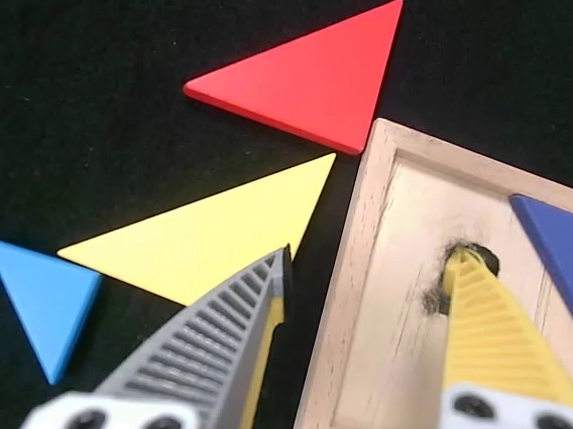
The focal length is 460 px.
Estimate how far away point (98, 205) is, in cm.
15.1
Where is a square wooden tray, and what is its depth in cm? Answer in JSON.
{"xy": [427, 192], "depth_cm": 17.4}
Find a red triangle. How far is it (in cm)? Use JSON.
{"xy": [310, 87], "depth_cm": 16.6}
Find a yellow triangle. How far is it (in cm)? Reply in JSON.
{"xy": [178, 253], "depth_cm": 14.7}
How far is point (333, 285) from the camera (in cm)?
15.9
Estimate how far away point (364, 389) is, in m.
0.157
